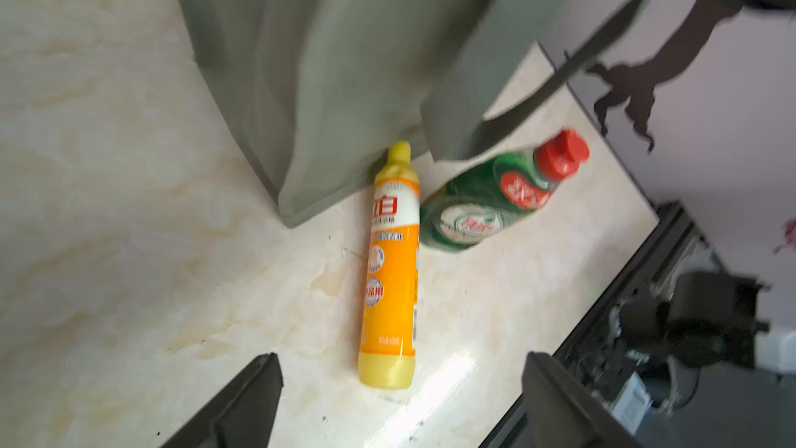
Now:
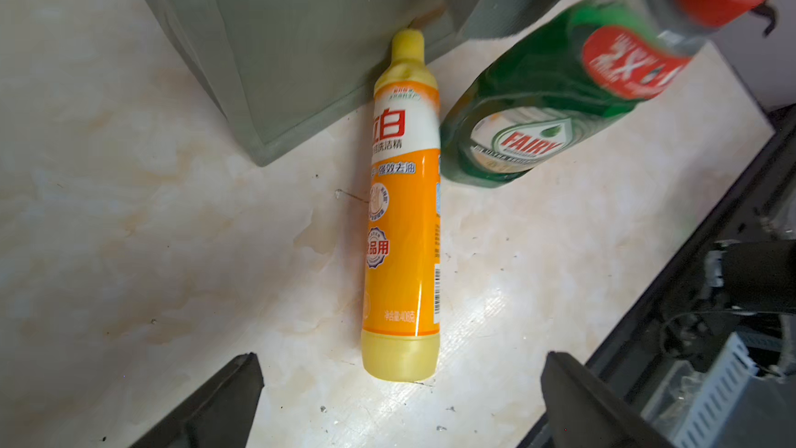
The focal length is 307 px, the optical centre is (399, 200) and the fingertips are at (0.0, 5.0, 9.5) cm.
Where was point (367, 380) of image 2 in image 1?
[359, 397]
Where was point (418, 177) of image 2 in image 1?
[404, 243]
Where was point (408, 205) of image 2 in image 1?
[397, 262]
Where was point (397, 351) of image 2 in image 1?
[386, 366]
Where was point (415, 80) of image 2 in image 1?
[404, 177]
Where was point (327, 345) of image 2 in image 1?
[330, 367]
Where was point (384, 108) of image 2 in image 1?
[382, 194]
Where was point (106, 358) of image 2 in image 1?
[166, 368]
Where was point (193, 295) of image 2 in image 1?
[234, 323]
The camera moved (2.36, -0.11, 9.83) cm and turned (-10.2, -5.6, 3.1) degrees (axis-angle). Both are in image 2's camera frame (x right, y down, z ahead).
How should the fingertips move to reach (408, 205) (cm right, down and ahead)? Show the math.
In image 1: (397, 262)
Lens distortion: small
With the camera's turn undone = (397, 262) rotated by (10.2, 5.6, -3.1) degrees = (429, 206)
Parallax in x = 429 - 408 = 21 px
Pixels from centre = 429 - 399 = 30 px
Depth = (focal length * move right - pixels from centre * move ahead) / parallax = (307 * 2.36 - 30 * 9.83) / 21 = (724.52 - 294.9) / 21 = 429.62 / 21 = 20.5 cm
Right of the camera = (x - centre x) * depth / focal length = (408 - 399) * 20.5 / 307 = 0.6 cm
Down from the camera = (y - centre y) * depth / focal length = (205 - 200) * 20.5 / 307 = 0.3 cm
Offset = (right, down, depth) - fingertips = (0.6, 0.3, 20.5) - (0.0, 5.0, 9.5) = (0.6, -4.7, 11.0) cm
Between the fingers? no
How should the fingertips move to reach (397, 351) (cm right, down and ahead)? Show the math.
In image 1: (386, 366)
Lens distortion: small, but non-square pixels can throw off triangulation
Depth ≈ 19.0 cm
Right of the camera ≈ -0.1 cm
Down from the camera ≈ 8.8 cm
Offset = (right, down, depth) - fingertips = (-0.1, 8.8, 19.0) - (0.0, 5.0, 9.5) = (-0.1, 3.8, 9.5) cm
Between the fingers? no
